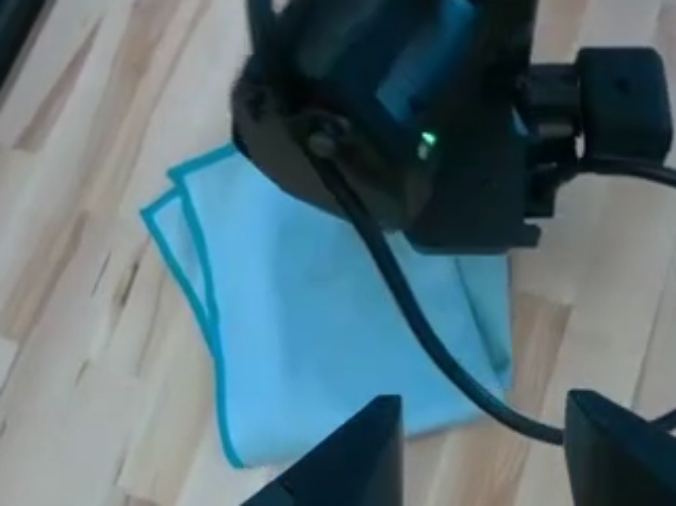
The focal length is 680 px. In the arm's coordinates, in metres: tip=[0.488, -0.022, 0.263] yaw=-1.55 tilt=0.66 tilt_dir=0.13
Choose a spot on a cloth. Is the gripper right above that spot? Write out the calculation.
Cloth: at (307, 336)
Spot straight below the gripper: (482, 490)
Error right in the image ≈ -0.097 m
Error up in the image ≈ 0.085 m
Image right, in the arm's axes = (cos(yaw), sin(yaw)) = (cos(-1.55), sin(-1.55)) = (0.021, -1.000)
Image up, in the arm's axes = (-sin(yaw), cos(yaw)) = (1.000, 0.021)
Move = error right * image right + error up * image up = -0.097 * (0.021, -1.000) + 0.085 * (1.000, 0.021) = (0.083, 0.099) m
Goal = tip + move = (0.488, -0.022) + (0.083, 0.099) = (0.571, 0.077) m
Distance to move = sqrt(0.083^2 + 0.099^2) = 0.129 m
Lined up (within 0.02 m)? 0.129 >= 0.02, so no
